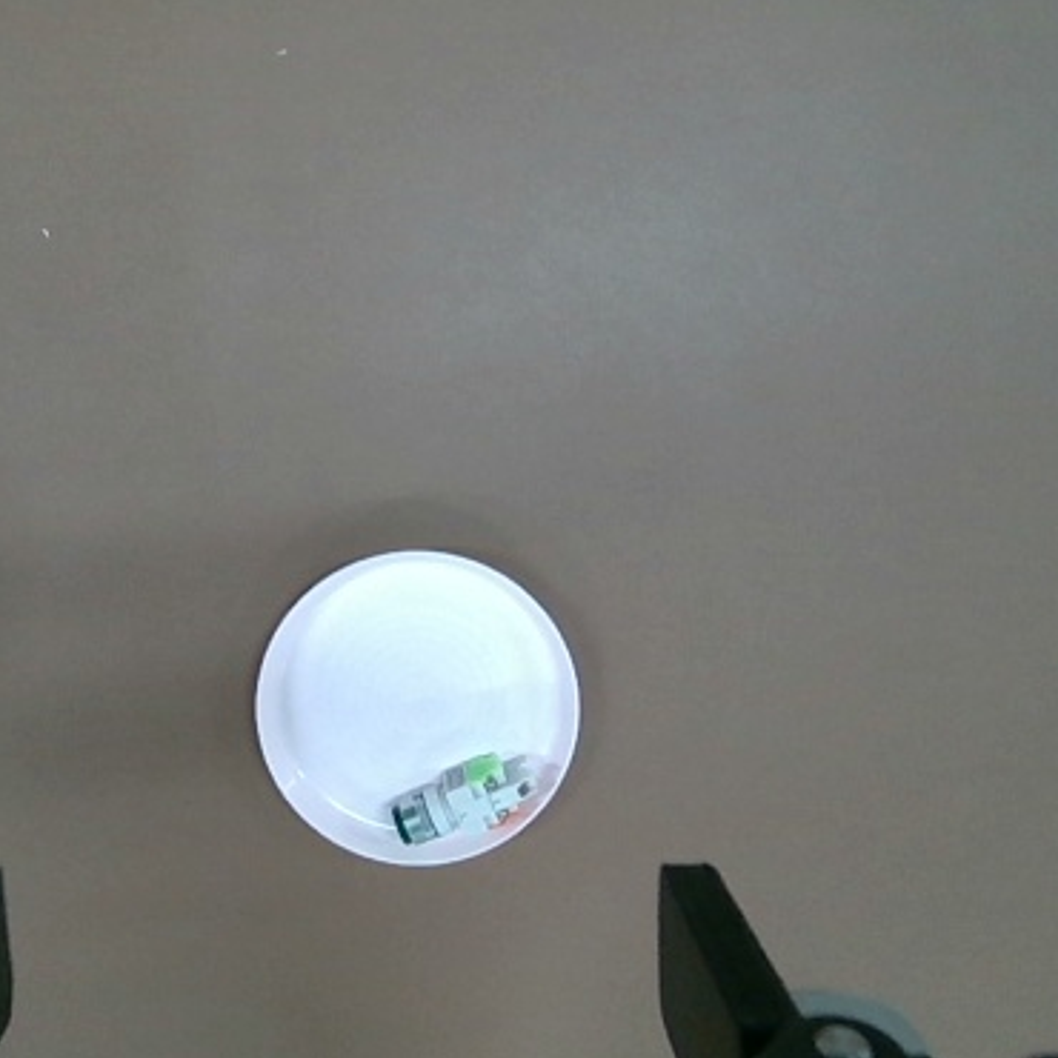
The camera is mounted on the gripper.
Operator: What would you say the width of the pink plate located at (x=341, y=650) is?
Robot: About 18.2 centimeters.
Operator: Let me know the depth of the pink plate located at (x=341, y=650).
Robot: About 64.1 centimeters.
